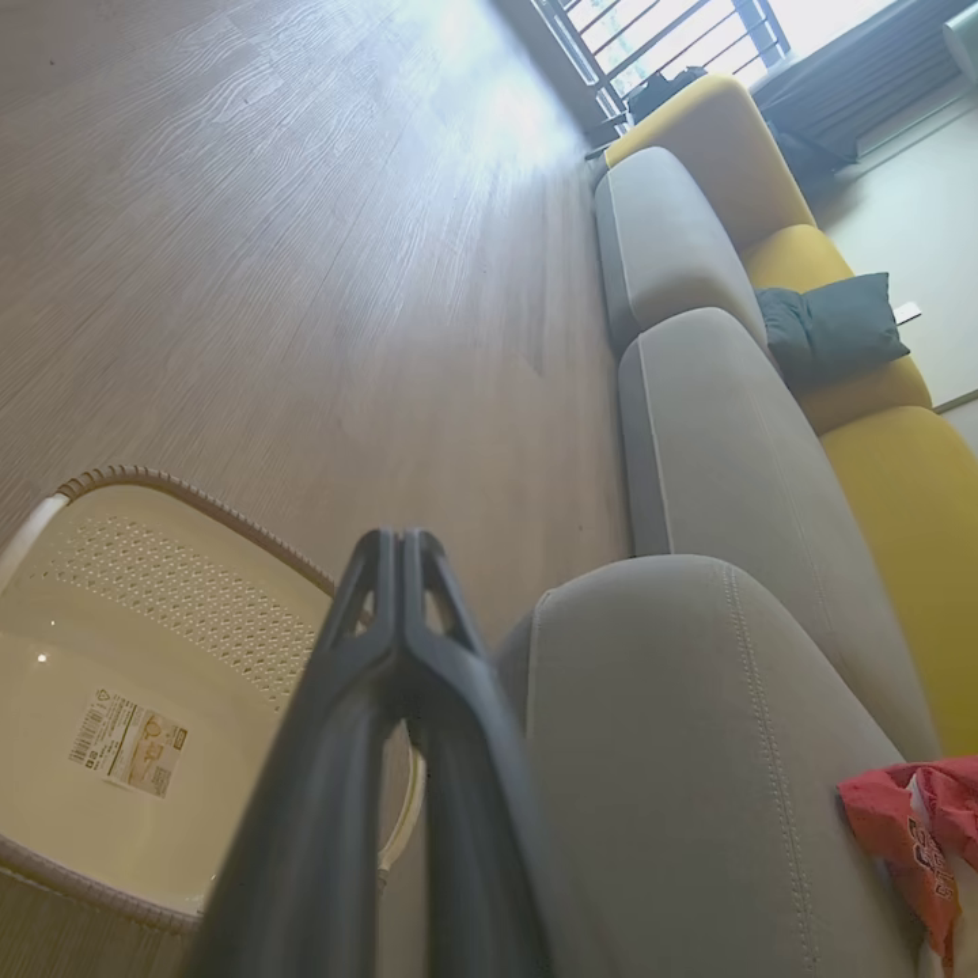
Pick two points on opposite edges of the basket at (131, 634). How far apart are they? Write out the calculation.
Real size ≈ 23.1 cm
Endpoints: (29, 882), (193, 488)
Apparent size = √((193 - 29)² + (882 - 488)²) = 427 px
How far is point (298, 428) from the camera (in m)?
0.785
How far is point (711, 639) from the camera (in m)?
0.627
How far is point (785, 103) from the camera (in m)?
3.062
